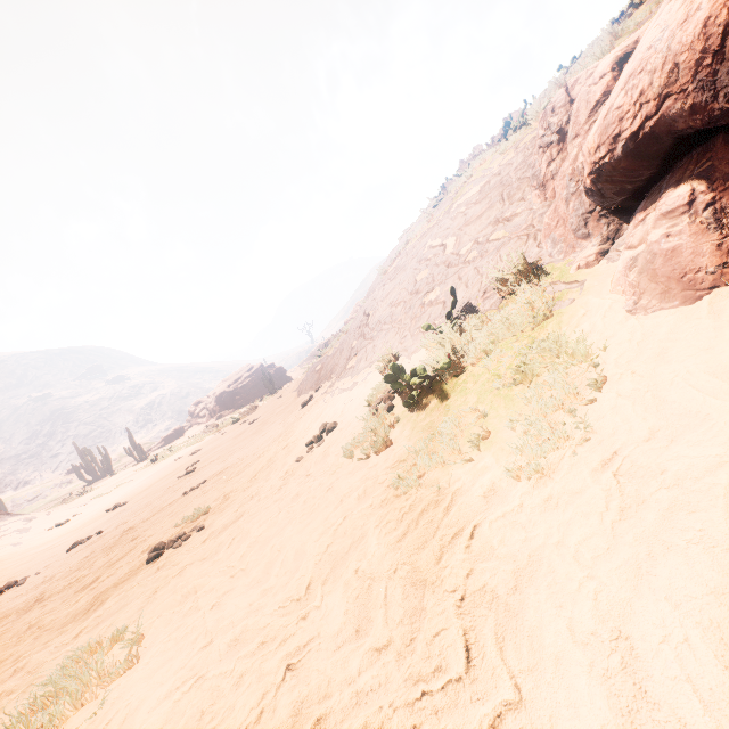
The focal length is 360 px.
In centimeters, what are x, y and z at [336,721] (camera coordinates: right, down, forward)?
(-12, 156, 159)

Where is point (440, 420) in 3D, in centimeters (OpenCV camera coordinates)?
(75, 56, 359)

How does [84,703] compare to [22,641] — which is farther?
[22,641]

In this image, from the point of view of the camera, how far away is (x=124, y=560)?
565 centimetres

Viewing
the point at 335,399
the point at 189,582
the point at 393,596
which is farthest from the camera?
the point at 335,399

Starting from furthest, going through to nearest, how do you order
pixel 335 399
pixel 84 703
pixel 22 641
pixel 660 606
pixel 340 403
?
pixel 335 399
pixel 340 403
pixel 22 641
pixel 84 703
pixel 660 606

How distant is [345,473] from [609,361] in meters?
2.73

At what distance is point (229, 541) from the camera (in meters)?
4.25

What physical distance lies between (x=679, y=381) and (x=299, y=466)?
183 inches

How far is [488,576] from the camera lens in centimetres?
179

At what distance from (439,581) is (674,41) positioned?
138 inches

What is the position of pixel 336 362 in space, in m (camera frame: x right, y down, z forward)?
(-1.02, -0.06, 13.31)

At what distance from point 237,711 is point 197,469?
35.7 feet

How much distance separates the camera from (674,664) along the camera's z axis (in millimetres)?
1104

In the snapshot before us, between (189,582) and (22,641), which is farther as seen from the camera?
(22,641)

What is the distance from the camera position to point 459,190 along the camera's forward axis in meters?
9.68

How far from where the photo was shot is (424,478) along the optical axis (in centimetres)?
295

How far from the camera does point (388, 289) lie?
9.51 metres

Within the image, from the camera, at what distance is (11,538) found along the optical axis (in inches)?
536

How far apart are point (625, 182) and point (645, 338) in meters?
1.53

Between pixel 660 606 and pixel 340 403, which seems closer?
pixel 660 606

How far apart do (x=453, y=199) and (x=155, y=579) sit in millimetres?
9987

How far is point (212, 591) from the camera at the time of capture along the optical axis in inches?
131
